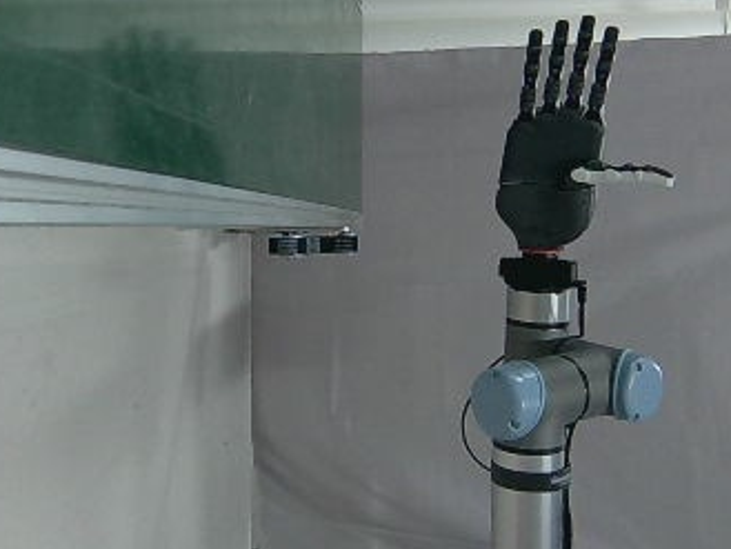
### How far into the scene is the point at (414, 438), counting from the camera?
166.4 centimeters

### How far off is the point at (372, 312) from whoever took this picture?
165.2 centimeters

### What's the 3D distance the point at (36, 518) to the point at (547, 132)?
70.0 centimeters

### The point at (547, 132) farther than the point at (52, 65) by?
91.6 centimeters

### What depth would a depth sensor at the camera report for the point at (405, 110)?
161.7 centimeters

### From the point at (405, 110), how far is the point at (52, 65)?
137.7 centimeters

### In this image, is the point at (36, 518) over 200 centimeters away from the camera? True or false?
false

